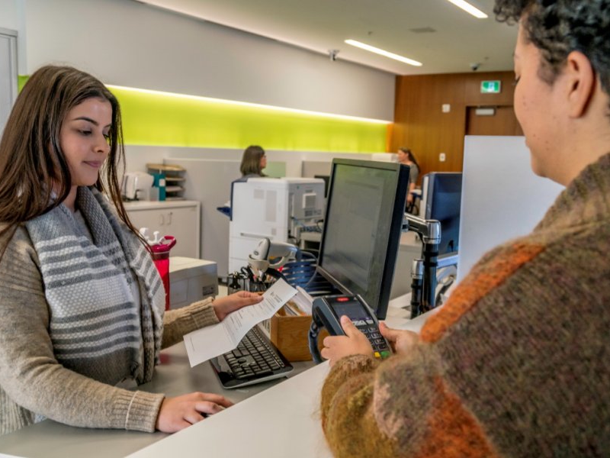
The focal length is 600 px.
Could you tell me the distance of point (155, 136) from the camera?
20.3 feet

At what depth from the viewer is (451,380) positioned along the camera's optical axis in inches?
21.3

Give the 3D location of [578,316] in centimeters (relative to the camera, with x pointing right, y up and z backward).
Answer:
(23, -7, -51)

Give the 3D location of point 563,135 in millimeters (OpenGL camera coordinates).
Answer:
(279, 101, -639)

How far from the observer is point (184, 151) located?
6.27 meters

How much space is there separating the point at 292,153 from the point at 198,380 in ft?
21.5

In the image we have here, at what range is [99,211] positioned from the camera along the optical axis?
150 cm

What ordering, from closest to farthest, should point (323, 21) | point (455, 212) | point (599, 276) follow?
1. point (599, 276)
2. point (455, 212)
3. point (323, 21)

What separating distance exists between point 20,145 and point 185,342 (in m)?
0.60

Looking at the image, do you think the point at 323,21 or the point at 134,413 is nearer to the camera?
the point at 134,413

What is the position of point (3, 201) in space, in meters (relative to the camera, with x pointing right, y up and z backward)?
(-0.65, 0.06, -1.29)

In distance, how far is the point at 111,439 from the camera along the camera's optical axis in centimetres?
113

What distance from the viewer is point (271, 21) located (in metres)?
6.12

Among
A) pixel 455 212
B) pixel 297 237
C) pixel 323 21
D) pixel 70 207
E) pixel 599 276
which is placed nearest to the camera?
pixel 599 276

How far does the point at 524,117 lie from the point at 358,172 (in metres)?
0.90

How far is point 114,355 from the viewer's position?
1.37 metres

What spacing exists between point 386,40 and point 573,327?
6.83 metres

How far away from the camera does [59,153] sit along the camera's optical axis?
1339 mm

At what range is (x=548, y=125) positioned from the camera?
25.5 inches

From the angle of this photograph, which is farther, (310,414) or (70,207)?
(70,207)

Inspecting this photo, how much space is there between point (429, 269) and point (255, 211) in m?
2.15

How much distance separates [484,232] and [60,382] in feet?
3.95

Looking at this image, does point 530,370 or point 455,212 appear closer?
point 530,370
